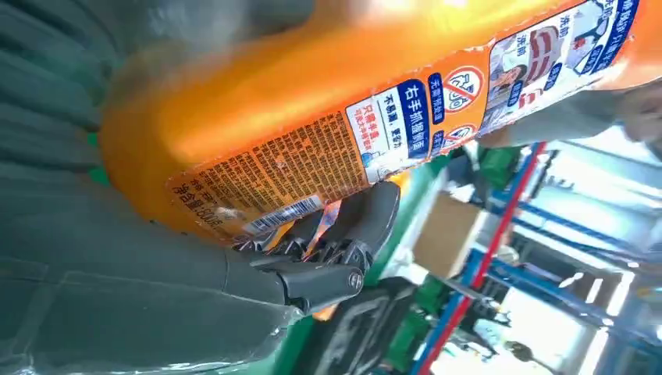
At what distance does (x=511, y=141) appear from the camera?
38.57 inches

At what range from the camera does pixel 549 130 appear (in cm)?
91.4
